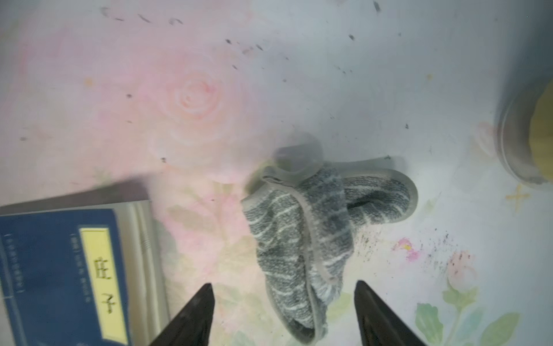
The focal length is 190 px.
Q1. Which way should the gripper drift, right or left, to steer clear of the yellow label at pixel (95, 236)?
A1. Right.

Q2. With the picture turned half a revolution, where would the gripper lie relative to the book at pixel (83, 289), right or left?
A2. Left.

